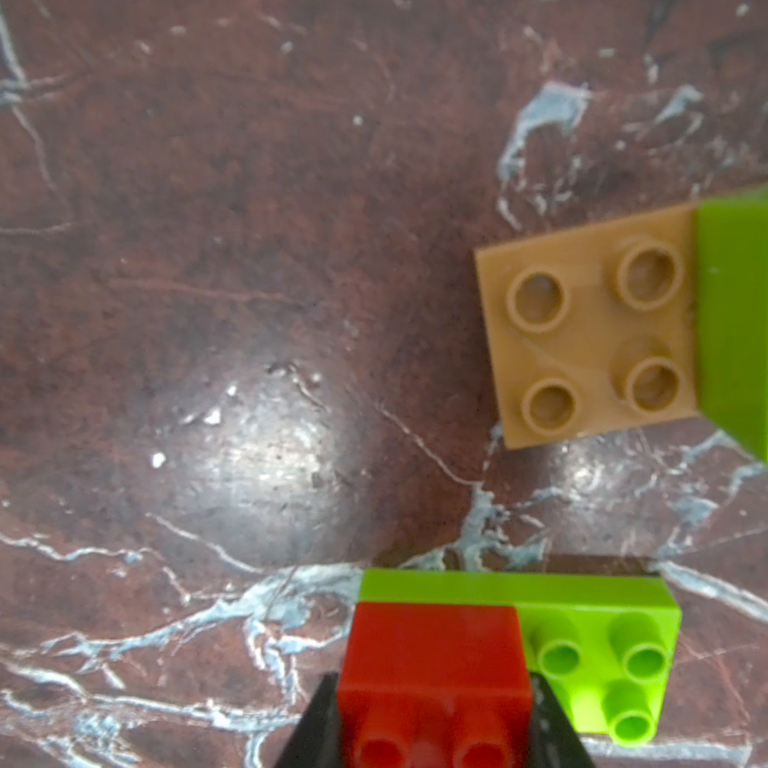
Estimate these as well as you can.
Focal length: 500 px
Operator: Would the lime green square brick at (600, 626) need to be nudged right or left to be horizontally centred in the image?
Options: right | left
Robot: left
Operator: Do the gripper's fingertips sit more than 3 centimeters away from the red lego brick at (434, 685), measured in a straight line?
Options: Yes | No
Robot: No
